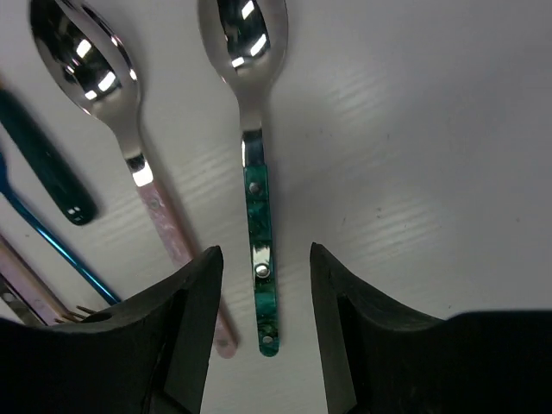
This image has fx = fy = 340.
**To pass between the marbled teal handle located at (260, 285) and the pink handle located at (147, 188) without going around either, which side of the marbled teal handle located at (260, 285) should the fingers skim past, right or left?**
left

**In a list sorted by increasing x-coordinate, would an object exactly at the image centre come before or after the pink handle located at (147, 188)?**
after

